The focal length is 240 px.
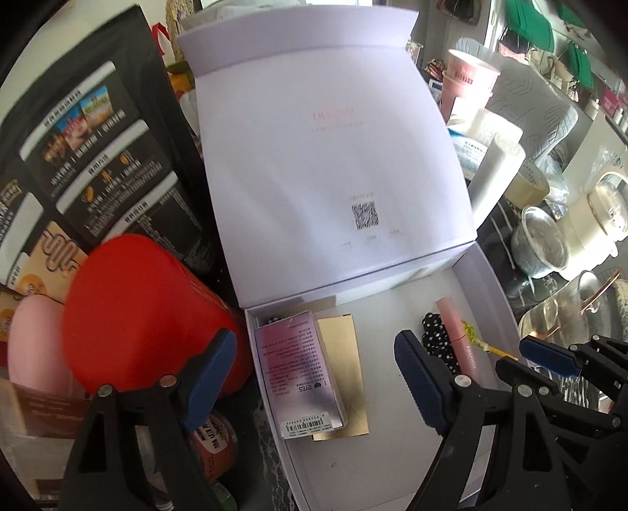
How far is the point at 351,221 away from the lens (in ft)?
0.587

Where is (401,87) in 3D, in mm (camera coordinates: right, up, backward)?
(85, 170, -172)

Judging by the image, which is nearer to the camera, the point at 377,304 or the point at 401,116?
the point at 401,116

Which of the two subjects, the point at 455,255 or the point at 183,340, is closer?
the point at 183,340

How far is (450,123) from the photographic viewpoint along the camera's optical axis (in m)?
0.267

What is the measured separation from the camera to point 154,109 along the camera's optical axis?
0.107m

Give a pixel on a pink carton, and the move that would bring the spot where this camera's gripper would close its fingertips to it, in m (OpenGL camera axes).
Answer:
(302, 374), offset (-0.007, -0.041, -0.027)

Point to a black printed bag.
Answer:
(97, 157)

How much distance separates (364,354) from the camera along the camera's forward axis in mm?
210

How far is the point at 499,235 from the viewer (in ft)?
0.855

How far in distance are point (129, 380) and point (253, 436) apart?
0.502 ft

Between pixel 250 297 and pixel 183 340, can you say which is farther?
pixel 250 297

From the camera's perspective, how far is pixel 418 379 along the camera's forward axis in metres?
0.083

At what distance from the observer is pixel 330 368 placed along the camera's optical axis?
0.548 feet

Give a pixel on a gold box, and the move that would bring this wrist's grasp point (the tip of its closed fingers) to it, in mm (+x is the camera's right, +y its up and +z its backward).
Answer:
[345,354], offset (26, -34, -47)

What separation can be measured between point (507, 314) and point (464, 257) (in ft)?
0.250

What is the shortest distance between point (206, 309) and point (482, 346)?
0.234 meters

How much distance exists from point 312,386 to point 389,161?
0.596ft

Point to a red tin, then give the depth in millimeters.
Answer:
(145, 311), 91 millimeters

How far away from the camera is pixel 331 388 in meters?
0.150

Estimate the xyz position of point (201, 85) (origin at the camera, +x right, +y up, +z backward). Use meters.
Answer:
(-0.102, 0.166, -0.158)
